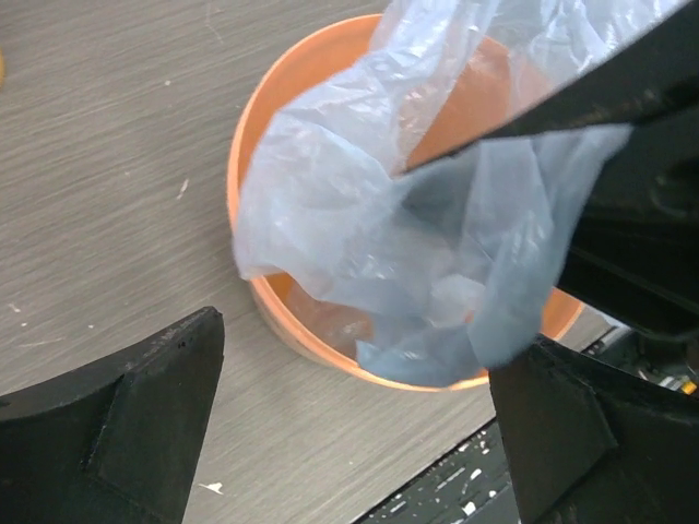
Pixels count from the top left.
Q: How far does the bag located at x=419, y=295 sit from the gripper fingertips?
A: 0.037 m
